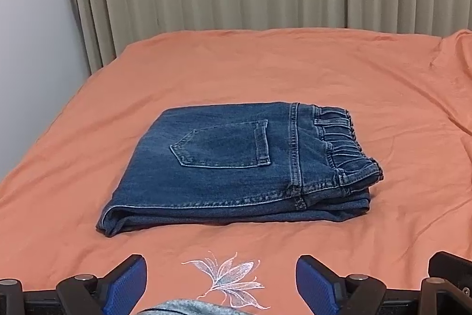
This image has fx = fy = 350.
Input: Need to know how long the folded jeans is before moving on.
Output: Roughly 38.0 cm.
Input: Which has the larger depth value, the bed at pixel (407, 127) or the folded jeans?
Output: I'd go with the bed.
